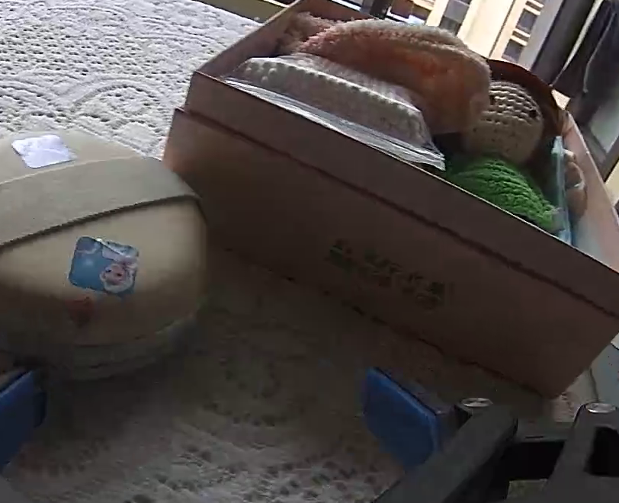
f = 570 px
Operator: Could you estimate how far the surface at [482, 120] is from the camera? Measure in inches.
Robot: 11 in.
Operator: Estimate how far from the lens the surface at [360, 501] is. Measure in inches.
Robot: 7 in.
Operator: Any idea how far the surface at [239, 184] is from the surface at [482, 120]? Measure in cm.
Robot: 15 cm.
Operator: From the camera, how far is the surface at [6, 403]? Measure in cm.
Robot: 10 cm.
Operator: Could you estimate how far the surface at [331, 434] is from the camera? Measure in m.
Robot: 0.19 m.
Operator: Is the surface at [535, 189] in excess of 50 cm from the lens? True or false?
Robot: False.
